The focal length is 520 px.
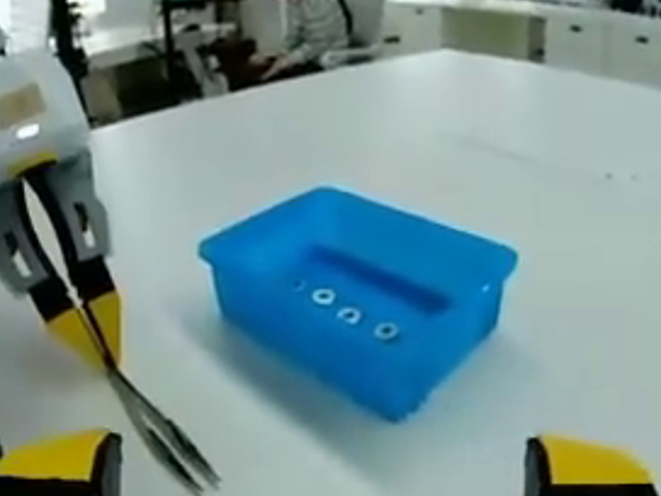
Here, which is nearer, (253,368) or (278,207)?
(253,368)

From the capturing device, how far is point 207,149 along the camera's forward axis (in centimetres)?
63.7

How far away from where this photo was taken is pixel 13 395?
0.881ft

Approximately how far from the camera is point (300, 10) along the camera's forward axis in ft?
6.95

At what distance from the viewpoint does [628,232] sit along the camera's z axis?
406 mm

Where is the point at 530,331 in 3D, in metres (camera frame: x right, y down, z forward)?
(0.129, 0.056, 0.310)

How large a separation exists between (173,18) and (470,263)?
2302 millimetres

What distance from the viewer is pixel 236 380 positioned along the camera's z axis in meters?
0.29

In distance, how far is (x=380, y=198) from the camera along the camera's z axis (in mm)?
492

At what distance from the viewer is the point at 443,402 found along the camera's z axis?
26.7cm

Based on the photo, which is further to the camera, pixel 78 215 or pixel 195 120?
pixel 195 120

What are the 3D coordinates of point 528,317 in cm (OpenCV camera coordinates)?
(13.1, 4.8, 32.2)

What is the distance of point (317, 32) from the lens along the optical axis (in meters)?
2.15

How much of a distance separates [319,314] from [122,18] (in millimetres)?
4486

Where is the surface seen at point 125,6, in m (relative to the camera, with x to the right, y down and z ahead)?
(-1.788, -2.062, 3.827)

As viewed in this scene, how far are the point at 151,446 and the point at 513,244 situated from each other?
308 mm

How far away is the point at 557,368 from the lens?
0.914ft

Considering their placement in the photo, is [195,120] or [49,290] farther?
[195,120]

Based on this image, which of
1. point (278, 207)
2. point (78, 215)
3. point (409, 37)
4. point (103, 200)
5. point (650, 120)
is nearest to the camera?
point (78, 215)

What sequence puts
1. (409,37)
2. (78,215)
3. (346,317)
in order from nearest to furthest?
(78,215) < (346,317) < (409,37)

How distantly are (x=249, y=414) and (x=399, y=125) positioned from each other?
1.700ft

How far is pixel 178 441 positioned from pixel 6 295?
0.23 meters

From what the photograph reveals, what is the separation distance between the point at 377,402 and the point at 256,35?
2646 millimetres
